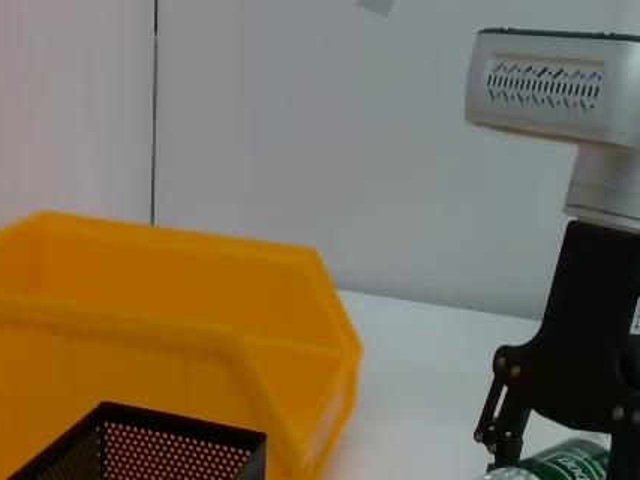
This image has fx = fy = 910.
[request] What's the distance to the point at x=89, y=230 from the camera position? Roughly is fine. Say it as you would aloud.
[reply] Five hundred seventy-one millimetres
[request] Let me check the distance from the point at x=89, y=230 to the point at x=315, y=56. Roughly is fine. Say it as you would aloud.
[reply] Three hundred eleven millimetres
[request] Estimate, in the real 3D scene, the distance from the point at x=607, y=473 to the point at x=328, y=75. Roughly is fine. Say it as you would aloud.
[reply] Four hundred seventy-four millimetres
